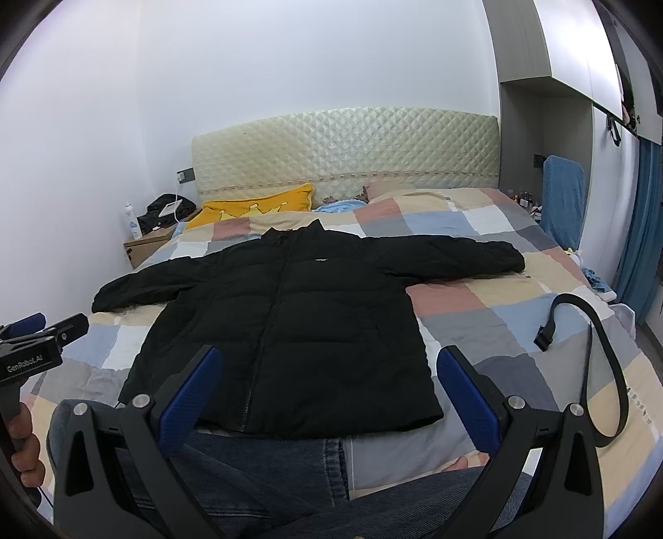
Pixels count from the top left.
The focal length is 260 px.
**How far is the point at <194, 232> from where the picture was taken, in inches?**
About 41.0 inches.

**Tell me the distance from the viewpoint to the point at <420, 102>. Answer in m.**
About 1.068 metres.

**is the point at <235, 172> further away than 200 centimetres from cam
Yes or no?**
No.

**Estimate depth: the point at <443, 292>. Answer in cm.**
About 58.1 centimetres.

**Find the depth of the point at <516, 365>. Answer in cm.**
About 35.7 centimetres.

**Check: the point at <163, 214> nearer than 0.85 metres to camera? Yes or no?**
No.

